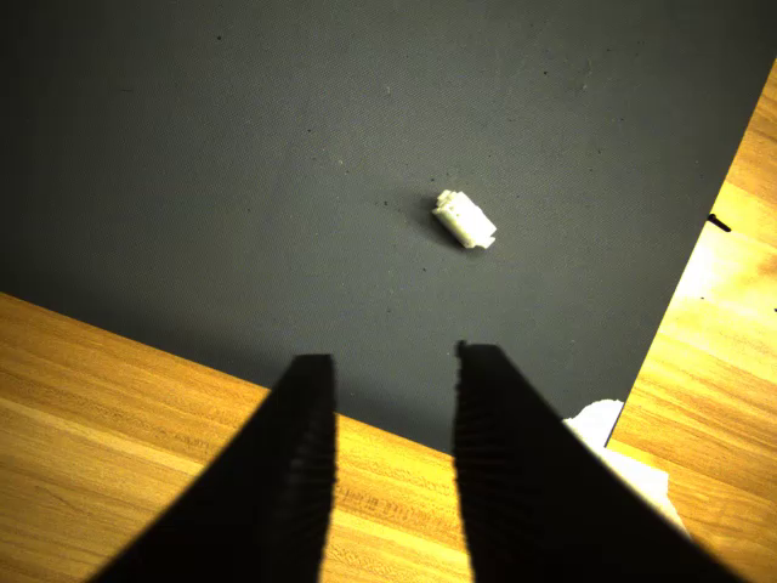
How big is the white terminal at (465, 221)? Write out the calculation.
True size ~ 2.6 cm
Opposite edges: (439, 195), (490, 245)
Size in the image = sqrt((490 - 439)**2 + (245 - 195)**2) = 71 px
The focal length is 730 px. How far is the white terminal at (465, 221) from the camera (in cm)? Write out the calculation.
Depth = focal length * true size / size in the image = 730 * 2.6 / 71 = 26.7 cm
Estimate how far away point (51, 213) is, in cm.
25.9
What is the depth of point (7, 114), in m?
0.254
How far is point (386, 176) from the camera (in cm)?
27.2
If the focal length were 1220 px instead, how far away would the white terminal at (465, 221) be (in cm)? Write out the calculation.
Depth = focal length * true size / size in the image = 1220 * 2.6 / 71 = 44.7 cm
